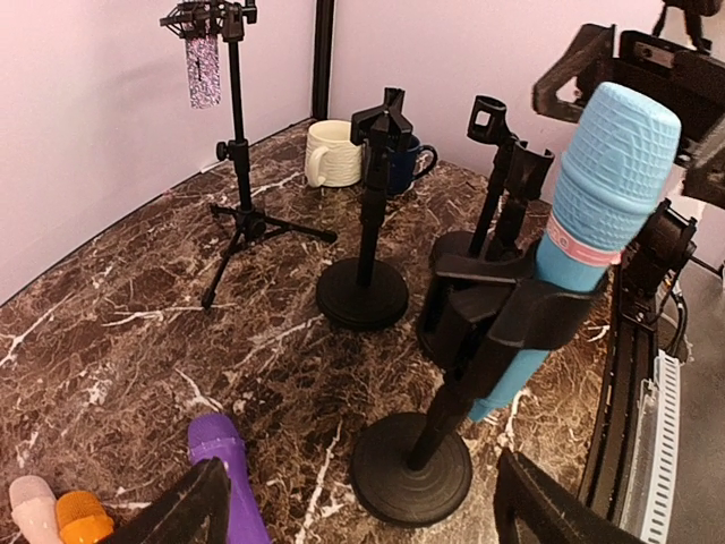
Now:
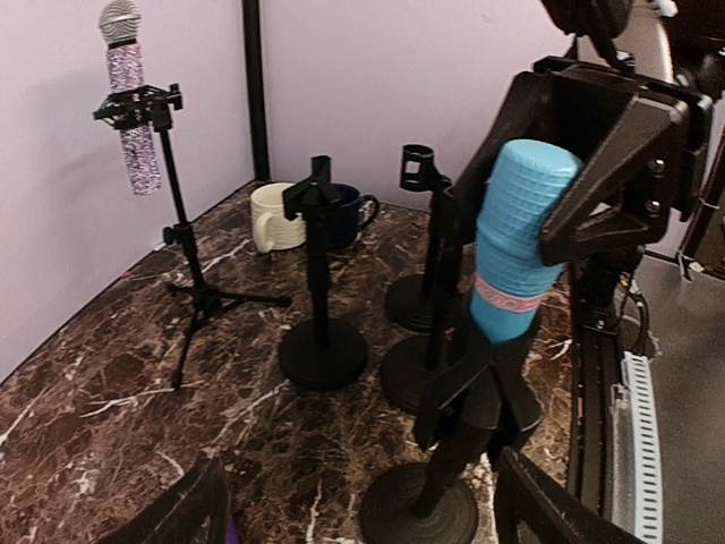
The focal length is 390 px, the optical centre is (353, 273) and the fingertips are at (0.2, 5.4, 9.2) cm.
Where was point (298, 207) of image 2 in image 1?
[366, 133]
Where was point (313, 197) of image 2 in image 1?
[383, 125]
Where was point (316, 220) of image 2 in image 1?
[382, 150]
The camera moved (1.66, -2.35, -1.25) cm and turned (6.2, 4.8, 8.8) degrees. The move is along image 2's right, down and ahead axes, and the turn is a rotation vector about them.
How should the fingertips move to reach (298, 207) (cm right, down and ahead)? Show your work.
In image 1: (366, 133)
Lens distortion: too large to triangulate
Depth ≈ 32.4 cm
Right of the camera = (x - centre x) * depth / focal length = (298 - 353) * 32.4 / 390 = -4.6 cm
Down from the camera = (y - centre y) * depth / focal length = (207 - 273) * 32.4 / 390 = -5.5 cm
Offset = (right, down, depth) - fingertips = (-4.6, -5.5, 32.4) - (0.2, 5.4, 9.2) = (-4.8, -10.9, 23.2) cm
Between the fingers? no
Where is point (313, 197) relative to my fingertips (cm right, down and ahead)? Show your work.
In image 1: (383, 125)
Lens distortion: too large to triangulate
Depth ≈ 32.2 cm
Right of the camera = (x - centre x) * depth / focal length = (313 - 353) * 32.2 / 390 = -3.3 cm
Down from the camera = (y - centre y) * depth / focal length = (197 - 273) * 32.2 / 390 = -6.3 cm
Offset = (right, down, depth) - fingertips = (-3.3, -6.3, 32.2) - (0.2, 5.4, 9.2) = (-3.5, -11.7, 23.0) cm
Between the fingers? no
